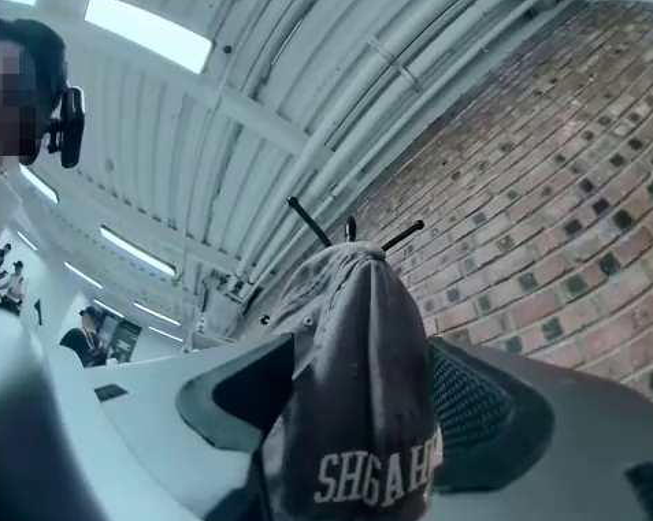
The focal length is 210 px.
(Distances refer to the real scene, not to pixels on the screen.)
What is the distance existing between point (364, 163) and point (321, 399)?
122.6 centimetres

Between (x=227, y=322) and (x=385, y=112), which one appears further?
(x=227, y=322)

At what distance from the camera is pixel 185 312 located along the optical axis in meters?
3.64

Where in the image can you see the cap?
[357,413]

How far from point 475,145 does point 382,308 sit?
2.736ft

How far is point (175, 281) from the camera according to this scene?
3.03m

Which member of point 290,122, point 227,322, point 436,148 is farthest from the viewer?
point 227,322

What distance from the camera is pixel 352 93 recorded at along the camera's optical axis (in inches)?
32.09

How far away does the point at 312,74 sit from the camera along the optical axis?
102.0 cm

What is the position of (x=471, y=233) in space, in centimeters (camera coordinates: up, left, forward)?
(7.2, -42.3, 51.1)

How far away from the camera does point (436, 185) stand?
71.1cm

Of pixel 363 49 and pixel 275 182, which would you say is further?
pixel 275 182

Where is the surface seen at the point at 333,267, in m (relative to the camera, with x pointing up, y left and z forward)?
(-0.005, -0.005, 0.143)

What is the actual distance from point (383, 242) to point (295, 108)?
45.03 inches

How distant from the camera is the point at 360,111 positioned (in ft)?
3.44

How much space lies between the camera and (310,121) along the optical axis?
128.3cm

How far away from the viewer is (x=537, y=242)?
333mm

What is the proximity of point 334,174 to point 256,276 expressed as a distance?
4.781 feet
